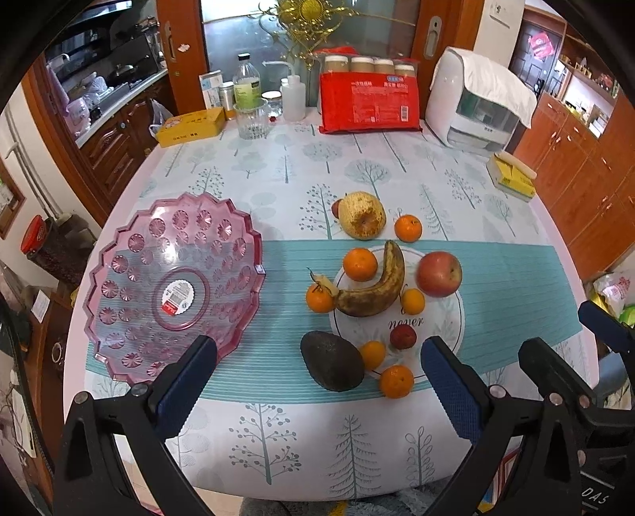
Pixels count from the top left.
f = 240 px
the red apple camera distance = 29 centimeters.
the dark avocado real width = 6 centimeters.
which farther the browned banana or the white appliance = The white appliance.
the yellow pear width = 7 centimeters.
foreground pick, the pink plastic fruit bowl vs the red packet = The pink plastic fruit bowl.
